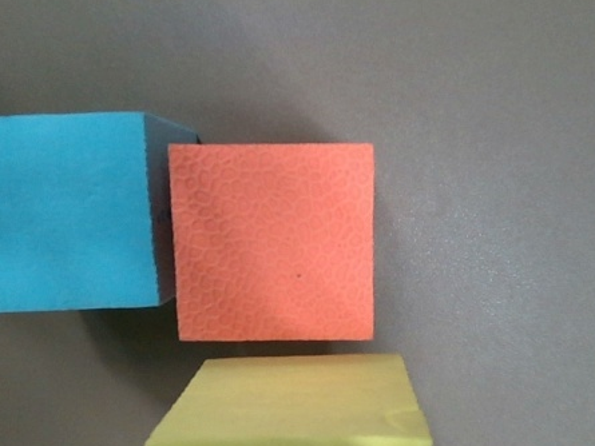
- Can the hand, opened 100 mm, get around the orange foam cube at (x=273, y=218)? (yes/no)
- Yes
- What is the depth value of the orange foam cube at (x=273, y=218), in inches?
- Estimated at 5.9 in.
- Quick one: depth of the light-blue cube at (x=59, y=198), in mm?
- That's 150 mm.
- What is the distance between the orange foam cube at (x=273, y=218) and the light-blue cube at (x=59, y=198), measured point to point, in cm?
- About 6.3 cm.
